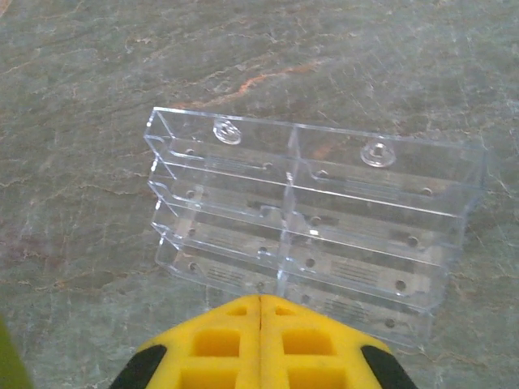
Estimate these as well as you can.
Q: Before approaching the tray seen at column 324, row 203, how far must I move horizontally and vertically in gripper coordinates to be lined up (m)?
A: right: 0.039m and down: 0.023m
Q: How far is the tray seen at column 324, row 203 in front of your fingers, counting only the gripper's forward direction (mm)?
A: 111mm
